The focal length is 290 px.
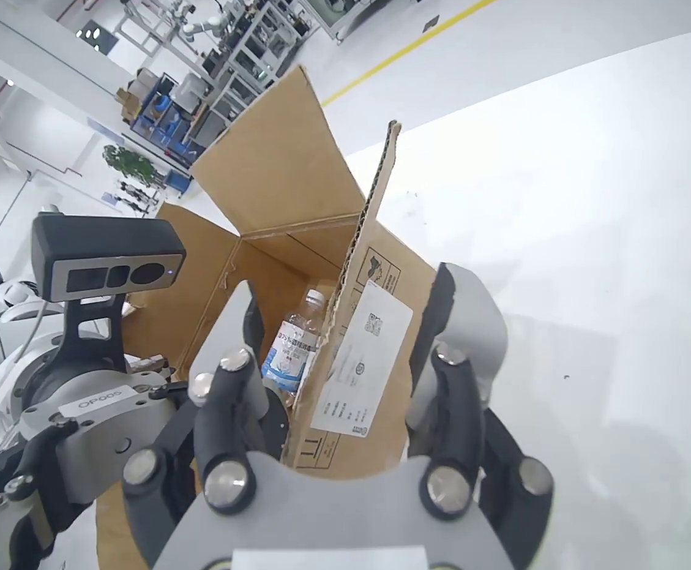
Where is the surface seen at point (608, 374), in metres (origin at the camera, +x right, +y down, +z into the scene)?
(0.207, 0.071, 0.219)

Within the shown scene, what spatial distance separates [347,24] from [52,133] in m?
6.083

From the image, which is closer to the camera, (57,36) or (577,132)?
(577,132)

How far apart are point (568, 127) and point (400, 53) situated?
2.238 metres

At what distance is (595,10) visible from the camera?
3.388 ft

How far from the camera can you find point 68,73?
449.8 cm

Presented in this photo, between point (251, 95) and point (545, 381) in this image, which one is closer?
point (545, 381)

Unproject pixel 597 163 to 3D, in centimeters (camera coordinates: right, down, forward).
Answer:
(25.6, -12.4, 28.4)

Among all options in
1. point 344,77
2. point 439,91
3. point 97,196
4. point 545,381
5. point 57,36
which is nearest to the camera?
point 545,381

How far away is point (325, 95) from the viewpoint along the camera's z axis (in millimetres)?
2736

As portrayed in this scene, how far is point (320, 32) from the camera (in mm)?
3856

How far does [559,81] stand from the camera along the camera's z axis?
34.9 cm

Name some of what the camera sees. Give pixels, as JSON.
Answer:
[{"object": "clear water bottle", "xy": [294, 347]}]

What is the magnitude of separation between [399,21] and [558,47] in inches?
64.62

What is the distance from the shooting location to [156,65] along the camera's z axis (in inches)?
194.88

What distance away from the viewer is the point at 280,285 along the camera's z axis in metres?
0.540

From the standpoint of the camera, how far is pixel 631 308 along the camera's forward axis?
224 millimetres

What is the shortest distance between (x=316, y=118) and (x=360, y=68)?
9.001 ft
